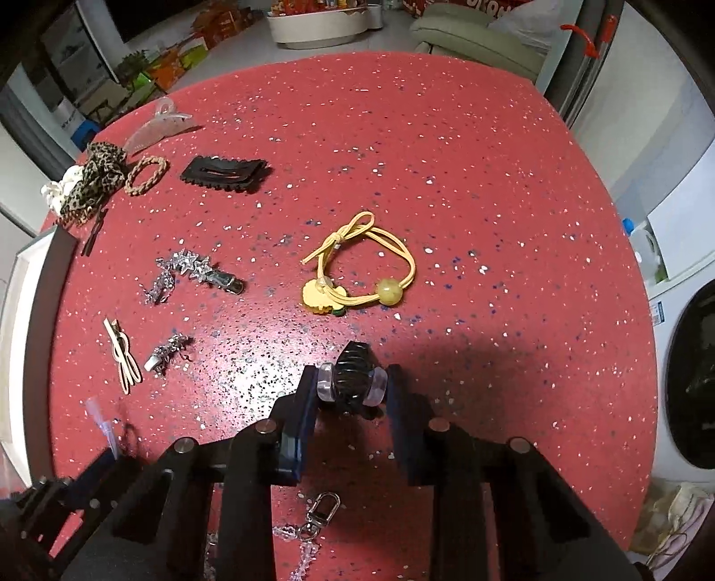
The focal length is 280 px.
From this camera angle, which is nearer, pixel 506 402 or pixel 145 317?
pixel 506 402

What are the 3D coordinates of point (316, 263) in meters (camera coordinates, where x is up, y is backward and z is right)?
(0.023, -0.150, -0.018)

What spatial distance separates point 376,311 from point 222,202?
0.434 ft

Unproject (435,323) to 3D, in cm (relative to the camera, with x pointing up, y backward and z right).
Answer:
(-1.0, -13.6, 4.4)

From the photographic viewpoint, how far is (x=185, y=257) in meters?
0.149

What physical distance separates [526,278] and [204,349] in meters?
0.192

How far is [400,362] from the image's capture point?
0.429 feet

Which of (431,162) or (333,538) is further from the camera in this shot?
(431,162)

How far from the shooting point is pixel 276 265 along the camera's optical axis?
0.151 m

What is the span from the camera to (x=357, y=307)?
0.141 meters

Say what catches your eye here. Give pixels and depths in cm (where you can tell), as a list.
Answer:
- washing machine (688, 380)
- table (492, 224): 15.3 cm
- yellow hair tie (358, 273)

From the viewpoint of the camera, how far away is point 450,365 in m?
0.129

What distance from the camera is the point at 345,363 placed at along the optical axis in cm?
11.9

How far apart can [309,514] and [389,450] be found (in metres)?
0.054

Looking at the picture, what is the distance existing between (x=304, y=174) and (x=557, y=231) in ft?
0.609

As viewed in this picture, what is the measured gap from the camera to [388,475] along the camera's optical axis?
0.372 ft

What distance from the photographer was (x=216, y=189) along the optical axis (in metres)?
0.175

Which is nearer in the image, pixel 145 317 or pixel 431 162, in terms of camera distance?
pixel 145 317
